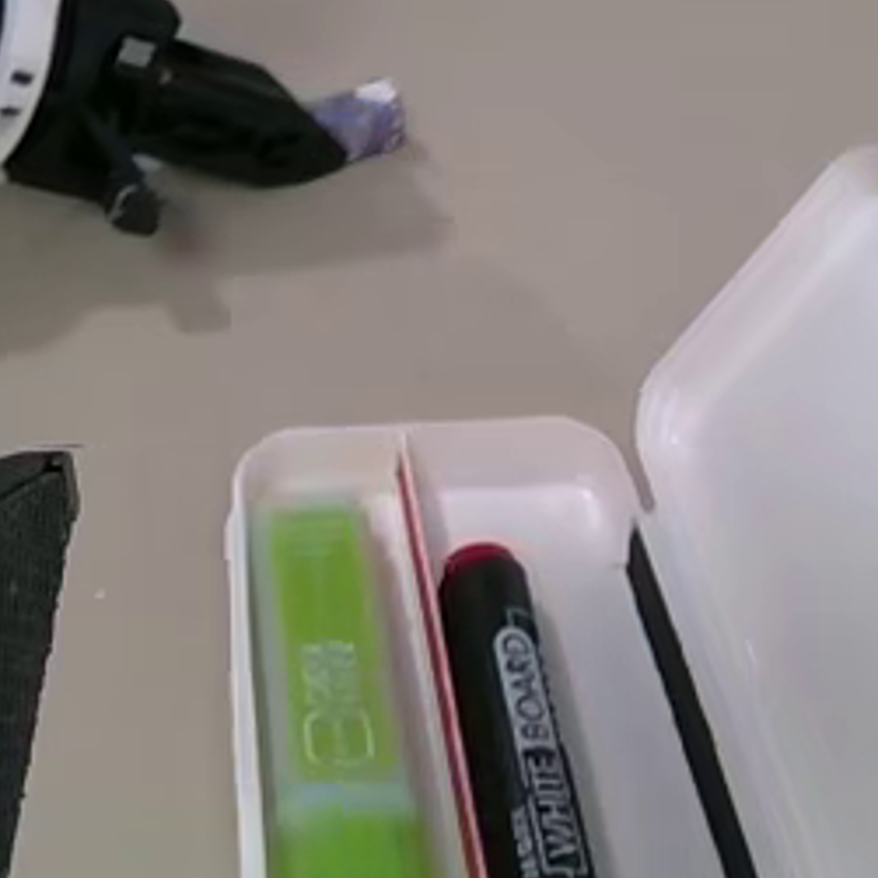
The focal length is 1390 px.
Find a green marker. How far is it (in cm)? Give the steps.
Pixel: (351, 865)
Edge pixels: (269, 782), (409, 770)
Size in pixels = sqrt((409 - 269)^2 + (782 - 770)^2) = 141 px
Physical size: about 2.5 cm
Depth = focal length * physical size / size in pixels = 1390 * 2.5 / 141 = 24.6 cm
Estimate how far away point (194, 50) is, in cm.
38.3
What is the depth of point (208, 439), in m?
0.34
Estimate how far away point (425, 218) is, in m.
0.41
